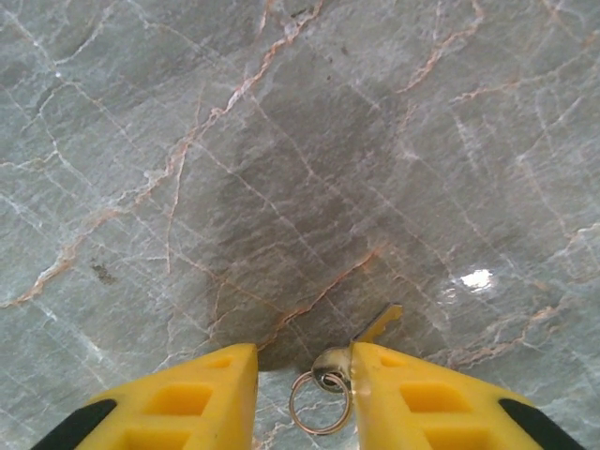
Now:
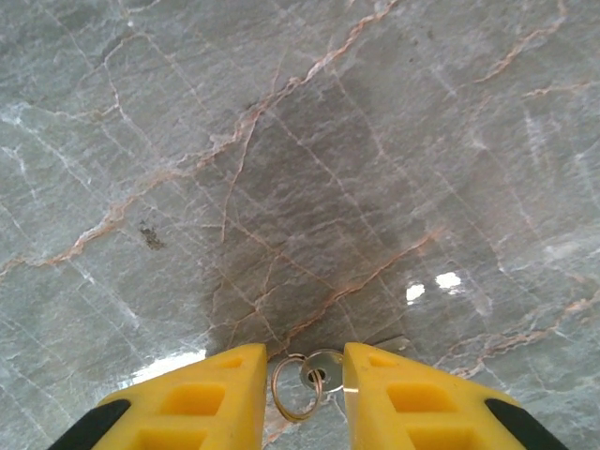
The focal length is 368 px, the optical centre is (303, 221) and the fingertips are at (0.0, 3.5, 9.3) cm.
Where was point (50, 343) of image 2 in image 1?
[24, 379]
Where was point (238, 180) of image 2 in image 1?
[176, 212]
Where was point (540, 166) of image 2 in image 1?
[480, 171]
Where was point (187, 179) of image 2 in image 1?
[128, 215]
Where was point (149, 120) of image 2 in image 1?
[86, 163]
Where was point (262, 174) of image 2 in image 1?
[197, 205]
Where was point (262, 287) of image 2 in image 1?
[213, 314]
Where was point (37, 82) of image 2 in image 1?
out of view
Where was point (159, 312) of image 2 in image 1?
[120, 344]
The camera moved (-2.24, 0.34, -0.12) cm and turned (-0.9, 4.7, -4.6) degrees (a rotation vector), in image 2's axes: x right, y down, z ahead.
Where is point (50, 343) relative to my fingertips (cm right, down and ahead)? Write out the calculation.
Match in image 1: (24, 379)
Lens distortion: small
With the camera's turn undone = (24, 379) rotated by (0.9, -4.7, 4.6) degrees = (-37, 358)
Parallax in x = -37 - 50 = -87 px
Pixels from centre = -37 - 303 = -340 px
Depth = (focal length · move right - pixels from centre · move ahead) / parallax = (368 · (-2.24) - (-340) · (-0.12)) / (-87) = (-824.32 - 40.8) / (-87) = -865.12 / (-87) = 9.9 cm
Right of the camera ≈ -7.0 cm
Down from the camera ≈ 3.3 cm
From the fingertips = (right, down, depth) - fingertips = (-7.0, 3.3, 9.9) - (0.0, 3.5, 9.3) = (-7.0, -0.2, 0.6) cm
Is that point where the fingertips would close? no
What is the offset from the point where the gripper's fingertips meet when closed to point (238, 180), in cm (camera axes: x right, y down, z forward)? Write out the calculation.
Match in image 1: (176, 212)
Lens distortion: small
With the camera's turn undone = (176, 212) rotated by (0.9, -4.7, 4.6) degrees = (142, 194)
Parallax in x = 142 - 238 = -96 px
Pixels from centre = 142 - 303 = -161 px
Depth = (focal length · move right - pixels from centre · move ahead) / parallax = (368 · (-2.24) - (-161) · (-0.12)) / (-96) = (-824.32 - 19.32) / (-96) = -843.64 / (-96) = 8.8 cm
Right of the camera = (x - centre x) · depth / focal length = (238 - 303) · 8.8 / 368 = -1.6 cm
Down from the camera = (y - centre y) · depth / focal length = (180 - 221) · 8.8 / 368 = -1.0 cm
From the fingertips = (right, down, depth) - fingertips = (-1.6, -1.0, 8.8) - (0.0, 3.5, 9.3) = (-1.6, -4.5, -0.5) cm
Is that point where the fingertips would close? no
